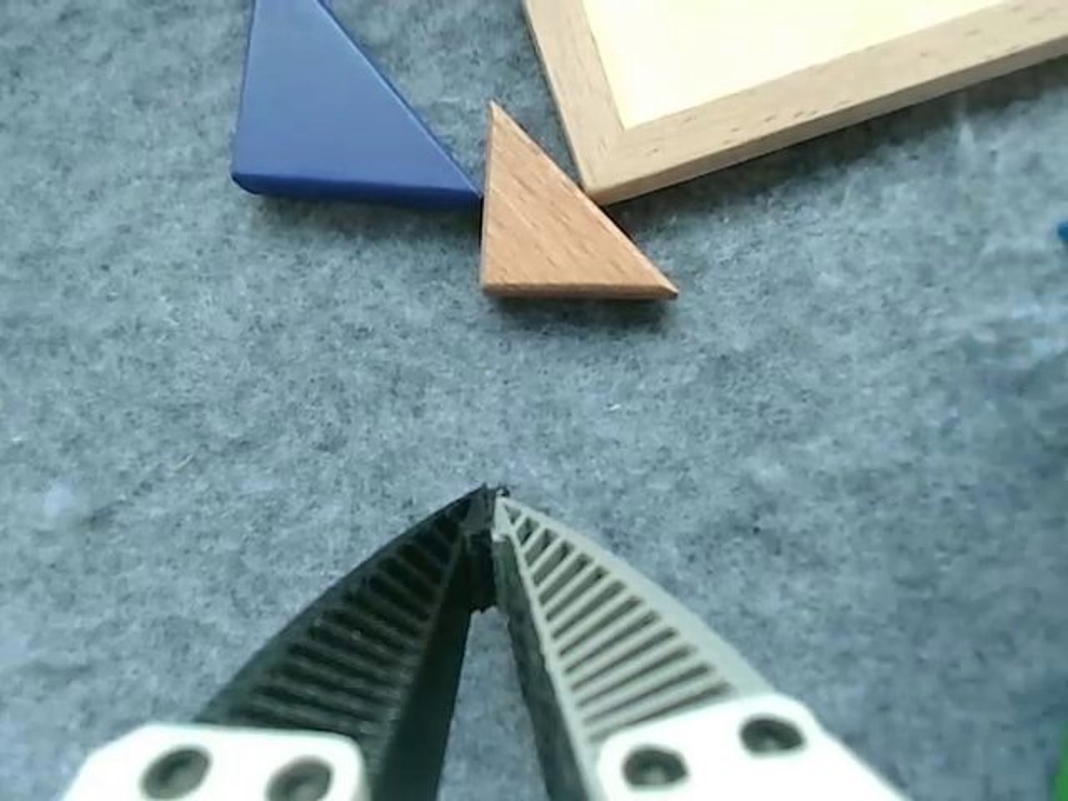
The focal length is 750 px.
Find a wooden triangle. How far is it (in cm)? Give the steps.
Location: (543, 234)
Endpoints: (490, 292), (587, 196)
Size in pixels = √((587 - 490)² + (292 - 196)²) = 136 px
True size ≈ 2.3 cm
Depth = focal length · true size / size in pixels = 750 · 2.3 / 136 = 12.7 cm
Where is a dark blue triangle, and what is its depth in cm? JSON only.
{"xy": [326, 117], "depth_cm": 13.7}
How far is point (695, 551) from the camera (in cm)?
13.0
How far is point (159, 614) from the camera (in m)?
0.14
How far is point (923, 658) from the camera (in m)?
0.12
